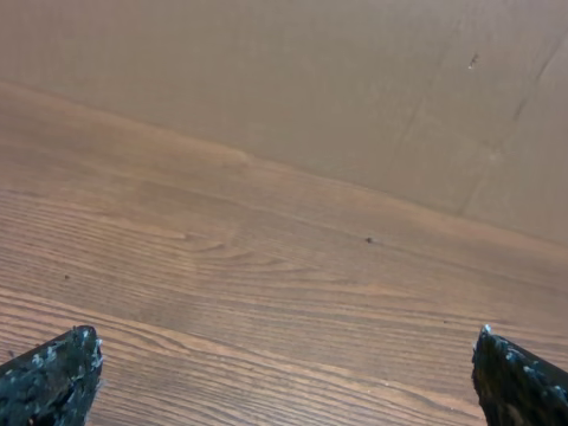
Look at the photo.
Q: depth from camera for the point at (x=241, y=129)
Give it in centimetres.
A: Maybe 60.9cm.
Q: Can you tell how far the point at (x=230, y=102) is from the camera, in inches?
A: The point at (x=230, y=102) sits about 23.2in away.
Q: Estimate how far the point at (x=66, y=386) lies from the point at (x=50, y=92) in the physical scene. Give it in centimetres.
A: The distance is about 65.0cm.
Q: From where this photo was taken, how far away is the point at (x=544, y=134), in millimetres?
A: Around 575mm.
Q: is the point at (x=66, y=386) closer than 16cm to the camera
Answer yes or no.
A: yes
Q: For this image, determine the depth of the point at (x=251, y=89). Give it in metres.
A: Close to 0.579m.
